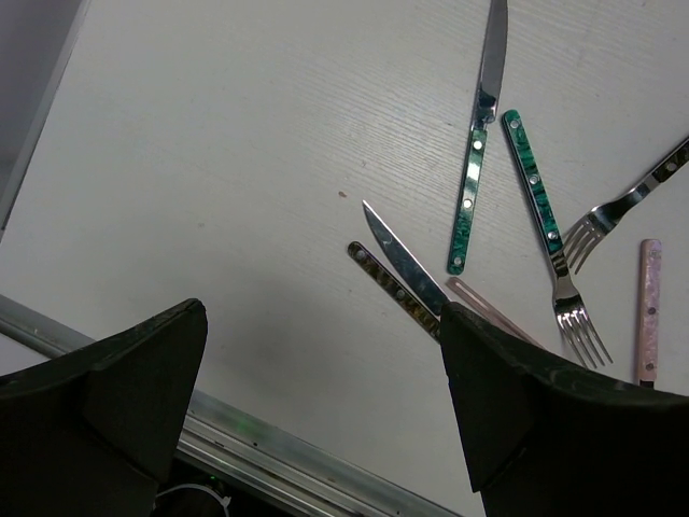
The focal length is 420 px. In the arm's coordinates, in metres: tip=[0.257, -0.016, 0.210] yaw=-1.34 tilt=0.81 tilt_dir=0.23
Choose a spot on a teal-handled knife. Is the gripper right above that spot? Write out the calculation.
Teal-handled knife: at (489, 86)
Where the gripper would land: (332, 264)
Gap right in the image ≈ 0.123 m
Gap up in the image ≈ 0.140 m
Image right, in the arm's axes = (cos(yaw), sin(yaw)) = (cos(-1.34), sin(-1.34)) = (0.229, -0.973)
Image up, in the arm's axes = (-sin(yaw), cos(yaw)) = (0.973, 0.229)
Move = gap right × image right + gap up × image up = 0.123 × (0.229, -0.973) + 0.140 × (0.973, 0.229) = (0.164, -0.088) m
New position = tip + move = (0.257, -0.016) + (0.164, -0.088) = (0.421, -0.104) m
Length of the move = √(0.164² + (-0.088)²) = 0.186 m
Lined up (within 0.02 m)? 0.186 ≥ 0.02, so no
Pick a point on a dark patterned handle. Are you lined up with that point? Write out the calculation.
Dark patterned handle: at (512, 124)
Where the gripper would land: (332, 264)
Gap right in the image ≈ 0.141 m
Gap up in the image ≈ 0.110 m
Image right, in the arm's axes = (cos(yaw), sin(yaw)) = (cos(-1.34), sin(-1.34)) = (0.229, -0.973)
Image up, in the arm's axes = (-sin(yaw), cos(yaw)) = (0.973, 0.229)
Move = gap right × image right + gap up × image up = 0.141 × (0.229, -0.973) + 0.110 × (0.973, 0.229) = (0.139, -0.112) m
New position = tip + move = (0.257, -0.016) + (0.139, -0.112) = (0.396, -0.128) m
Length of the move = √(0.139² + (-0.112)²) = 0.179 m
Lined up (within 0.02 m)? 0.179 ≥ 0.02, so no
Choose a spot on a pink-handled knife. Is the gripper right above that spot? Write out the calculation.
Pink-handled knife: at (651, 250)
Where the gripper would land: (332, 264)
Gap right in the image ≈ 0.256 m
Gap up in the image ≈ 0.012 m
Image right, in the arm's axes = (cos(yaw), sin(yaw)) = (cos(-1.34), sin(-1.34)) = (0.229, -0.973)
Image up, in the arm's axes = (-sin(yaw), cos(yaw)) = (0.973, 0.229)
Move = gap right × image right + gap up × image up = 0.256 × (0.229, -0.973) + 0.012 × (0.973, 0.229) = (0.070, -0.246) m
New position = tip + move = (0.257, -0.016) + (0.070, -0.246) = (0.327, -0.262) m
Length of the move = √(0.070² + (-0.246)²) = 0.256 m
Lined up (within 0.02 m)? 0.256 ≥ 0.02, so no
